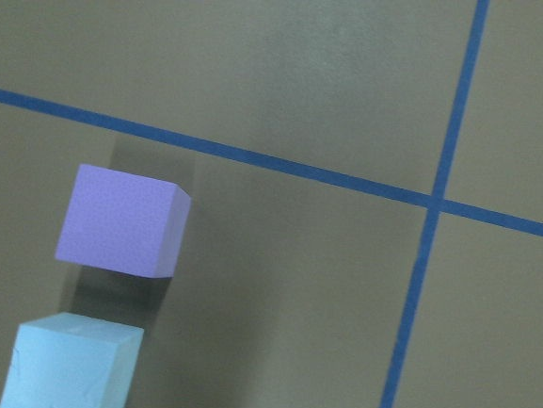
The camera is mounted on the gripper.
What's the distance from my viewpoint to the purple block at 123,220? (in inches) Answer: 10.4 in
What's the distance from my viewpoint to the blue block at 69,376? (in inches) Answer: 10.2 in
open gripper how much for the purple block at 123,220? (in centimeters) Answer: 7.6 cm
